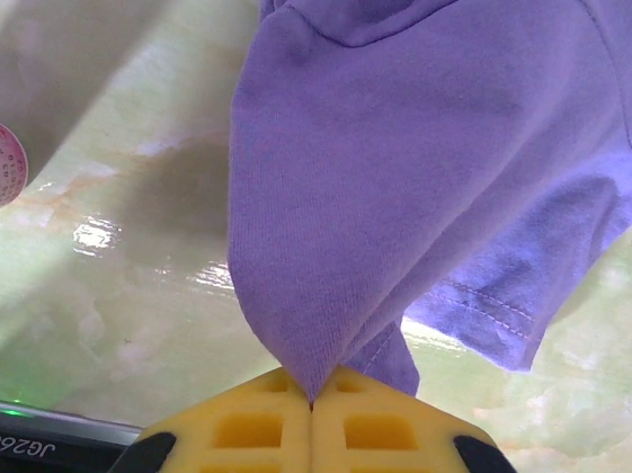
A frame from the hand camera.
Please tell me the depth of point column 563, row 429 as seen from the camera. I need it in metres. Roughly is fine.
0.20 m from the camera.

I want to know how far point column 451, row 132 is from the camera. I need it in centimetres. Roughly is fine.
11 cm or so.

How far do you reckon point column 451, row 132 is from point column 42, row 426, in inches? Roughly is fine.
roughly 7 in

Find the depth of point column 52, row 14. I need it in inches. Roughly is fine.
It's 5 in away.

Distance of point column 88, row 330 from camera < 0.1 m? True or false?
false

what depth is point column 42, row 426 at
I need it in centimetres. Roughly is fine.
About 16 cm.

